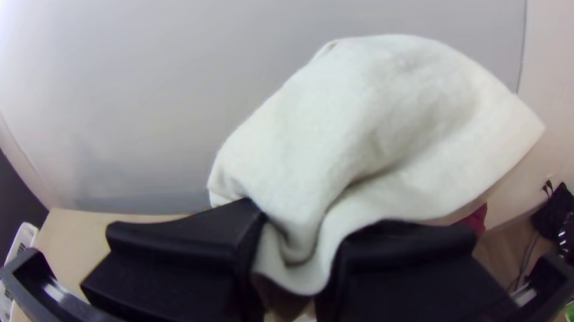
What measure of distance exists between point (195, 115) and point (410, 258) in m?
0.441

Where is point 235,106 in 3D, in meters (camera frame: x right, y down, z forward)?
(-0.091, -0.095, 0.404)

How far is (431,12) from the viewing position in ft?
0.873

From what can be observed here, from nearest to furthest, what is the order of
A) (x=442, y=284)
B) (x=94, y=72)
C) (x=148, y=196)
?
(x=442, y=284), (x=94, y=72), (x=148, y=196)

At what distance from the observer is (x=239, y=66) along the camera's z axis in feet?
1.158

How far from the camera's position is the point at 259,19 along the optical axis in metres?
0.299

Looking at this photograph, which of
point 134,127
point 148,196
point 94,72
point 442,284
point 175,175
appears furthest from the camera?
point 148,196

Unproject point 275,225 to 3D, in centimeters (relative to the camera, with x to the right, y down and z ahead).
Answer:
(-0.4, 2.1, 7.5)

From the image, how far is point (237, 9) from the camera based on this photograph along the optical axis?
0.287 m

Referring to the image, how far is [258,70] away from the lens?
0.357m

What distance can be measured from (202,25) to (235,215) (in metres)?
0.343

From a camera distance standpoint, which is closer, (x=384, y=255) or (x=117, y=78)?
(x=384, y=255)

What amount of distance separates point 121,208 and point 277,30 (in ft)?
2.549

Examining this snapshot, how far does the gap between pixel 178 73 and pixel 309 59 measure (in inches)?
8.90

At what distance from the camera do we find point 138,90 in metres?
0.383

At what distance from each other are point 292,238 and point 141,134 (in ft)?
1.672

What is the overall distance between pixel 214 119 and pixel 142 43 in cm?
19.9

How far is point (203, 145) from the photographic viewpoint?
1.543ft

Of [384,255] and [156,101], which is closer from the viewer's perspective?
[384,255]

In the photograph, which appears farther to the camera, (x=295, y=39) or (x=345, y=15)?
(x=295, y=39)

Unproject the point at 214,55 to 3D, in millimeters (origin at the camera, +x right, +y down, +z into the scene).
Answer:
(-116, -165, 340)

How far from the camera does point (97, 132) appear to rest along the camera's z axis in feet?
1.510

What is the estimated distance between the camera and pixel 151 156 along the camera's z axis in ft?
1.642
